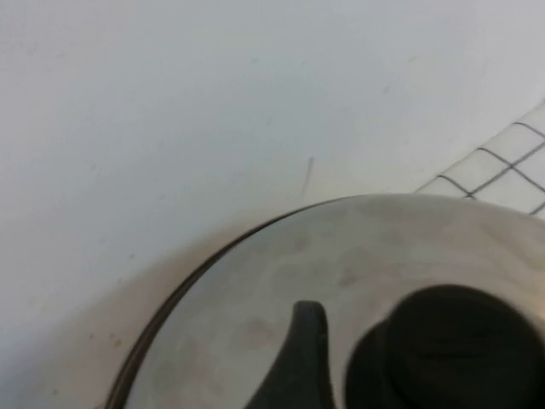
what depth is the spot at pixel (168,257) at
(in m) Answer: 0.301 metres.
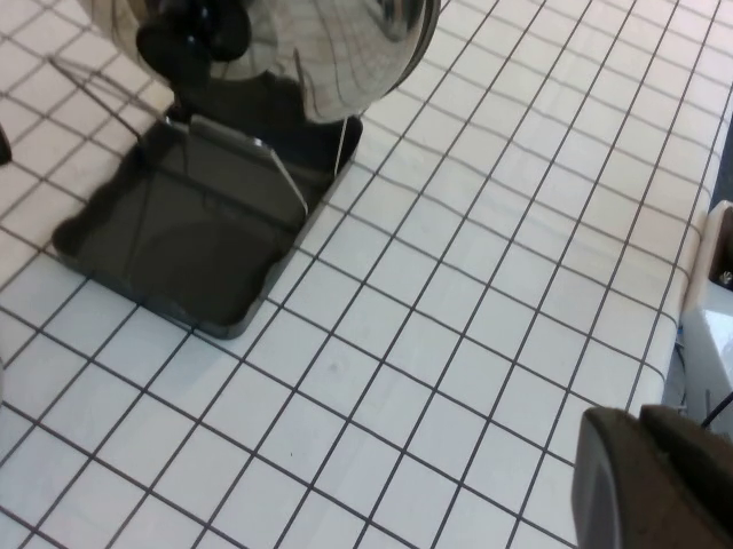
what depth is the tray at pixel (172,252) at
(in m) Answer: 0.499 metres.
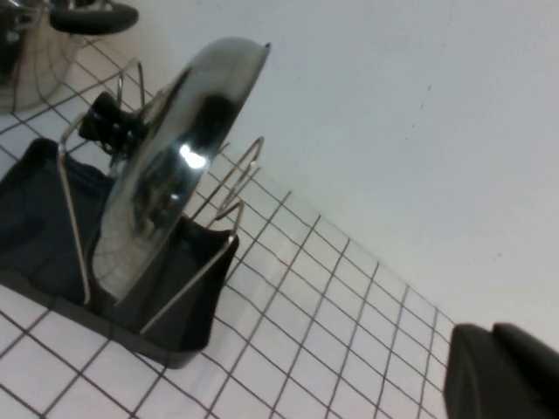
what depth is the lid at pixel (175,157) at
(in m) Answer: 0.308 metres.
